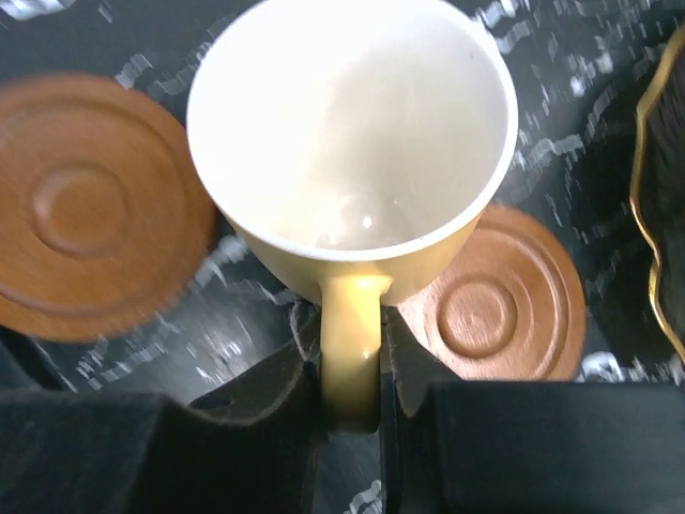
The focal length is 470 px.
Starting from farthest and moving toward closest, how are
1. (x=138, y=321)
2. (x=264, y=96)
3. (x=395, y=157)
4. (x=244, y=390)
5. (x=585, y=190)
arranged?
(x=585, y=190) > (x=138, y=321) > (x=395, y=157) > (x=264, y=96) > (x=244, y=390)

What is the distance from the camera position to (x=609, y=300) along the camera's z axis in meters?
0.231

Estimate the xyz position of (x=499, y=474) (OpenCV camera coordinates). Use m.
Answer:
(0.011, 0.015, 0.031)

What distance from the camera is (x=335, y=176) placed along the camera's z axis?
158mm

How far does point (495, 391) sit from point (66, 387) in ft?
0.727

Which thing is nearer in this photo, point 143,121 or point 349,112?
point 349,112

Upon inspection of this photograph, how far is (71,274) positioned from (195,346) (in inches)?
2.29

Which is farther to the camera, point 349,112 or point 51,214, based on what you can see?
point 51,214

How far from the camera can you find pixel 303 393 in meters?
0.086

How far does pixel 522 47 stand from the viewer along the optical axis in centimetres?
23.3

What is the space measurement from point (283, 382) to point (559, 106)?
0.219 meters

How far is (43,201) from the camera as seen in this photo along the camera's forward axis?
201 millimetres

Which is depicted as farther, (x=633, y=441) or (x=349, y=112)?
(x=349, y=112)

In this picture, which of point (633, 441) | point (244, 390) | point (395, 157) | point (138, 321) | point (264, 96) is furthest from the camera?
point (138, 321)

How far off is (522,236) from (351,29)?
13.5cm

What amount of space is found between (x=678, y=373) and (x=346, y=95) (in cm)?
23.0

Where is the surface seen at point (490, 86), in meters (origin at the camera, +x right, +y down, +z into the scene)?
(0.037, -0.043, 0.114)

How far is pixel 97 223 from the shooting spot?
204mm

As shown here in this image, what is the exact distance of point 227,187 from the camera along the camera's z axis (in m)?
0.115

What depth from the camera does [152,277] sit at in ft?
0.661

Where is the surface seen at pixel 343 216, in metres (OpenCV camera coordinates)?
(0.000, -0.014, 0.160)

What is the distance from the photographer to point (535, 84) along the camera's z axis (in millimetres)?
233

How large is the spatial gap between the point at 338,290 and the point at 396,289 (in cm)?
1.9
